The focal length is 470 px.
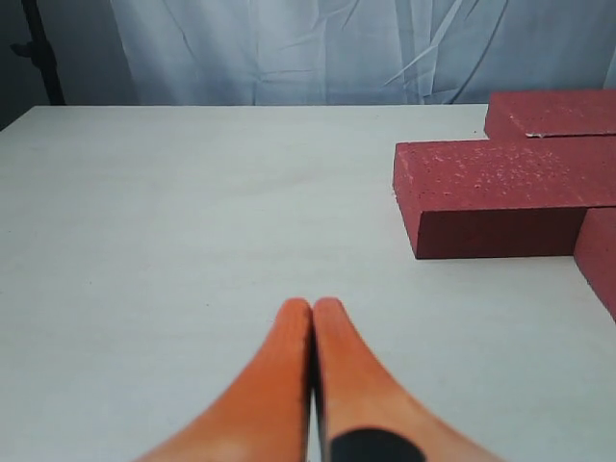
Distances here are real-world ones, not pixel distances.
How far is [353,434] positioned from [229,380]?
26.0 cm

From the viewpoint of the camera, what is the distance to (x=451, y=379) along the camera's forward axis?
30.2 cm

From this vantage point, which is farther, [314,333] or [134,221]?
[134,221]

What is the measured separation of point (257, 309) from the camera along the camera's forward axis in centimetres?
35.4

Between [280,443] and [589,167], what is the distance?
441mm

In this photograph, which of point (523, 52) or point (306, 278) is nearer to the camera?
point (306, 278)

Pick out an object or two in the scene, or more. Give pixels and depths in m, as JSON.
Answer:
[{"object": "pale blue cloth", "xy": [290, 49], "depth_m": 0.686}]

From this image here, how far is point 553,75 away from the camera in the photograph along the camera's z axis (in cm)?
68.7

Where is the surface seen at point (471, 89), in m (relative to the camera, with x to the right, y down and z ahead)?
(0.244, -0.178, 0.704)

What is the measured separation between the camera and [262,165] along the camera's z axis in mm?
535

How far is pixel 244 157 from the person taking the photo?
0.55 metres

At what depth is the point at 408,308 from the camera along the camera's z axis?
13.86 inches

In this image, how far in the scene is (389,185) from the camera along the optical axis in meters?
0.49

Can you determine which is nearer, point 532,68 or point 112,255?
point 112,255

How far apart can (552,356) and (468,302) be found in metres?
0.06

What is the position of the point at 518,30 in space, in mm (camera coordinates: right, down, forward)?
(290, -245, 655)

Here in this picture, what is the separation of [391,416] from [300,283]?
31.0 centimetres

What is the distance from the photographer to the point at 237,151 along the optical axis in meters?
0.56
